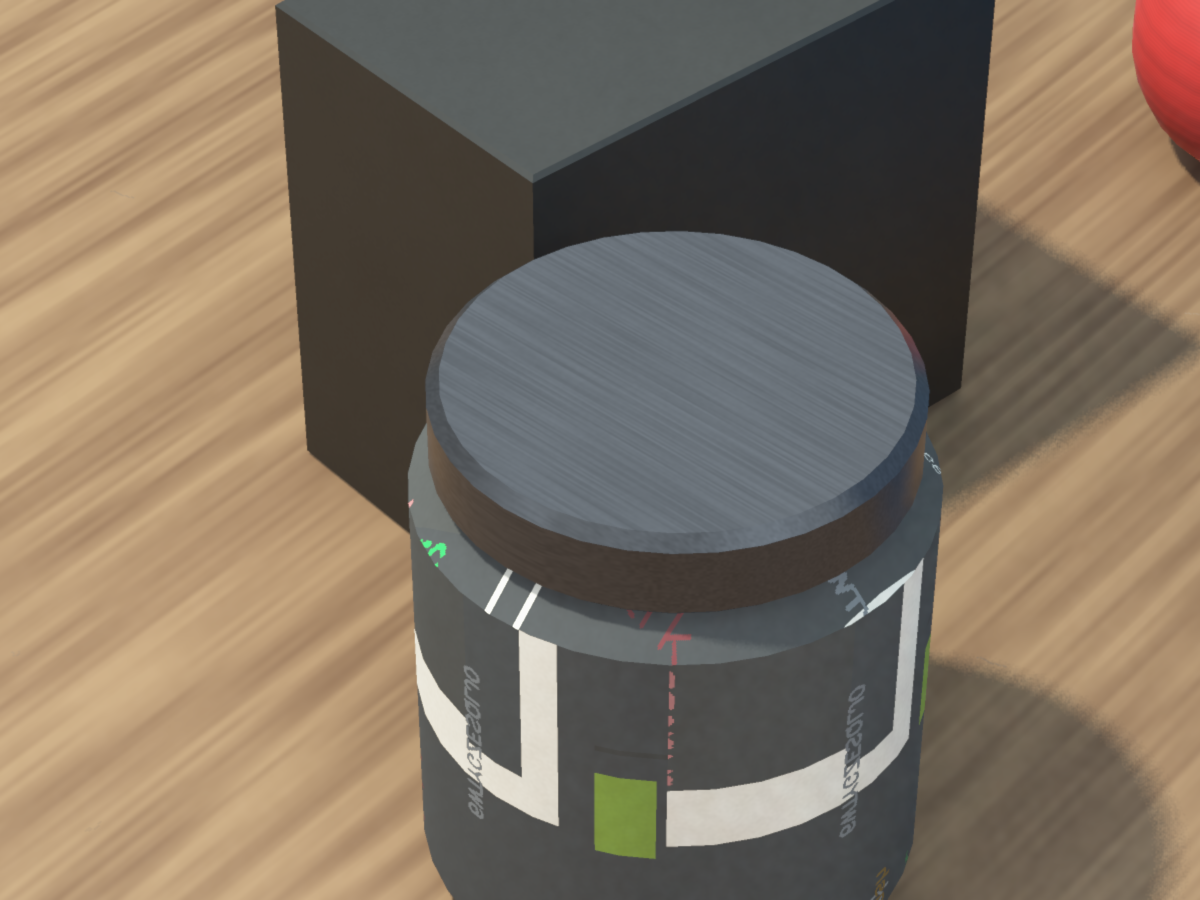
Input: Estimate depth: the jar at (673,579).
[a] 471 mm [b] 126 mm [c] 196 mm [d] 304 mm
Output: [a] 471 mm
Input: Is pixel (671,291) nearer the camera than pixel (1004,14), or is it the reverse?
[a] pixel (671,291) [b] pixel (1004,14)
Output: [a] pixel (671,291)
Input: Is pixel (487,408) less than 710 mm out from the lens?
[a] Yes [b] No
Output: [a] Yes
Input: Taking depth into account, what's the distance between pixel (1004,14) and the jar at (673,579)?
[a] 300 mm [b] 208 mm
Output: [a] 300 mm
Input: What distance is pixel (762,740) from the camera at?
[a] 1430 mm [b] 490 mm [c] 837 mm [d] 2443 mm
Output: [b] 490 mm
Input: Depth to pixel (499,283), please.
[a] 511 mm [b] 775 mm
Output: [a] 511 mm
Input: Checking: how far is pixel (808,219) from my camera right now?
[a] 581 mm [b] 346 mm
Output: [a] 581 mm
